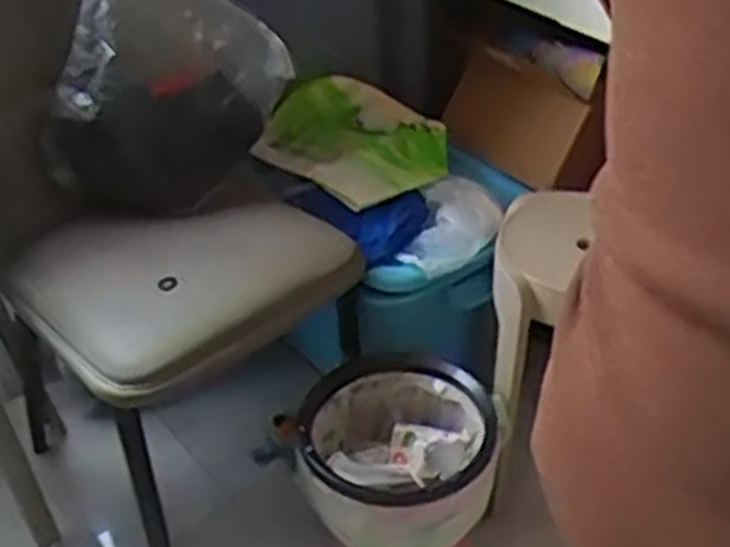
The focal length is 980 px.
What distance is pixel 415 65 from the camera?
72.17 inches

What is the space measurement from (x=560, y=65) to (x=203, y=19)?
63.2cm

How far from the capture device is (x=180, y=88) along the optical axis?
132.4 cm

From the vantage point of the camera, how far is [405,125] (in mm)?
1665

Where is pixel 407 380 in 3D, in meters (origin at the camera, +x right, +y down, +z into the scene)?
(0.062, 0.155, 1.415)

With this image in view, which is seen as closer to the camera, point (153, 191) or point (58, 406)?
point (153, 191)

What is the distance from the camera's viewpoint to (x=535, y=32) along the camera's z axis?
5.406 feet

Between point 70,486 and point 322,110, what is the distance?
2.476ft

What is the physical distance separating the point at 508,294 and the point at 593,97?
42.6cm

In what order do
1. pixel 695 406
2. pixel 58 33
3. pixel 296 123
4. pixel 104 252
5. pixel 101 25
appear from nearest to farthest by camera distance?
pixel 695 406 → pixel 101 25 → pixel 104 252 → pixel 58 33 → pixel 296 123

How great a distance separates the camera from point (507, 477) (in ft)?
4.84

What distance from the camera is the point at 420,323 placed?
147.9 centimetres

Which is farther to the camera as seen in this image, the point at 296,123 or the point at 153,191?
the point at 296,123

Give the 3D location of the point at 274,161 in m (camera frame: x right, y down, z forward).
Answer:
(-0.146, -0.181, 1.596)

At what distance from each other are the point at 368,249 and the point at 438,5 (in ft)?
1.98

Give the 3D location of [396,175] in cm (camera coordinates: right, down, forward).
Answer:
(5.2, -15.7, 158.5)

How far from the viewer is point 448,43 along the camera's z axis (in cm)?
181.2

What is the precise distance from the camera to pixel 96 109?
129.4cm

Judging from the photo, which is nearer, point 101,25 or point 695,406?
point 695,406

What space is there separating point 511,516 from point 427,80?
2.692 ft

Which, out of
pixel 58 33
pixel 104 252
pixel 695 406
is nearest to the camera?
pixel 695 406

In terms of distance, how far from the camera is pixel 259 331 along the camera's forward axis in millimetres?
1286

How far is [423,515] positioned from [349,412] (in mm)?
228
